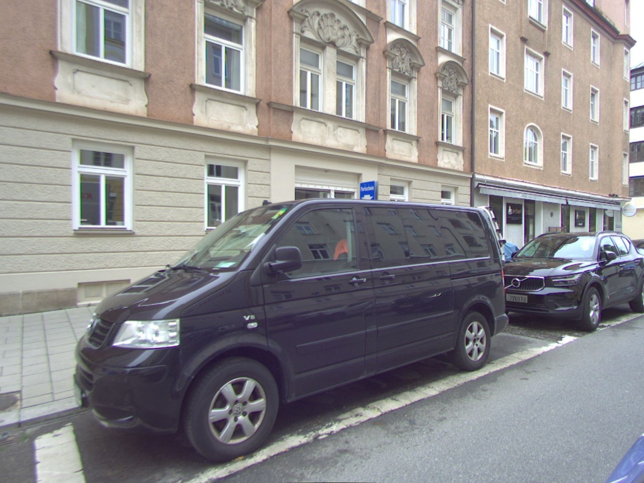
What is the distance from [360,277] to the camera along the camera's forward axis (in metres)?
3.50

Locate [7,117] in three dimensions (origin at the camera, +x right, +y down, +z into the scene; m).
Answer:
(-5.68, -2.16, 7.39)

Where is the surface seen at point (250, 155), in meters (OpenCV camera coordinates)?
(-1.80, -2.10, 10.22)

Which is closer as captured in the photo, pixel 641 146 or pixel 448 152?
pixel 448 152

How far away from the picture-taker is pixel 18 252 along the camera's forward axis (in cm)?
753

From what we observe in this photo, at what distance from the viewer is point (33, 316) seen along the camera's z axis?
286 inches

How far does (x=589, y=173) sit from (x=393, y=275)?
24445 mm

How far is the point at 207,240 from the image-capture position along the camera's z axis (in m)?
4.37

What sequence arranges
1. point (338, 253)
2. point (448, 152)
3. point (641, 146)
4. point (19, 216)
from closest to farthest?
1. point (338, 253)
2. point (19, 216)
3. point (448, 152)
4. point (641, 146)

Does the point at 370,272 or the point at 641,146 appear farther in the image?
the point at 641,146

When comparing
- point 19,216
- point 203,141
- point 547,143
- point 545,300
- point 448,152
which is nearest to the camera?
point 545,300

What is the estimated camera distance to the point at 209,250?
14.4 ft

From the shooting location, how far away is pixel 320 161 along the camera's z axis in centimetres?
1145

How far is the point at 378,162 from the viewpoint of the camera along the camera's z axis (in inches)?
504

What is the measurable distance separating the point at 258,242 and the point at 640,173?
45715mm

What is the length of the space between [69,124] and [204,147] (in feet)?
8.74

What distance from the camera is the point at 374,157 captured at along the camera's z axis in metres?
12.5

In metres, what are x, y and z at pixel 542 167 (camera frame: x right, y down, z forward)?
(10.94, -3.52, 19.45)

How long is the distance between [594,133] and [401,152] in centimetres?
1683

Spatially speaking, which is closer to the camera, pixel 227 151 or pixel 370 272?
pixel 370 272

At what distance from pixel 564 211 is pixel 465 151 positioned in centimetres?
934

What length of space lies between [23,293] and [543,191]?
20.4 meters

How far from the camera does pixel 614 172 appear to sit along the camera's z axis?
25.1 metres
